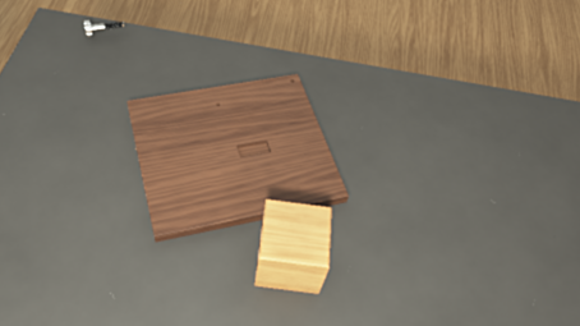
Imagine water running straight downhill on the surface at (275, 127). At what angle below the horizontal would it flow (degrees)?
0°
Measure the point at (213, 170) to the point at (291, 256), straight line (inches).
5.5 in
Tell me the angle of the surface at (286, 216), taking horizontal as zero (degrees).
0°
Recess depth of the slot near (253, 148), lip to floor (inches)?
0.2 in
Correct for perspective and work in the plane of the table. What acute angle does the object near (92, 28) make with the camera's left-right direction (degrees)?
18°
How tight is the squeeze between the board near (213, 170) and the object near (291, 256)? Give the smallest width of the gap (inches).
0.4 in
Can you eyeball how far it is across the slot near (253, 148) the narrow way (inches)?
0.6 in
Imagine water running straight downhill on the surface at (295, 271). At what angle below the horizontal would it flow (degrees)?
90°
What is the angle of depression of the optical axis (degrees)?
54°
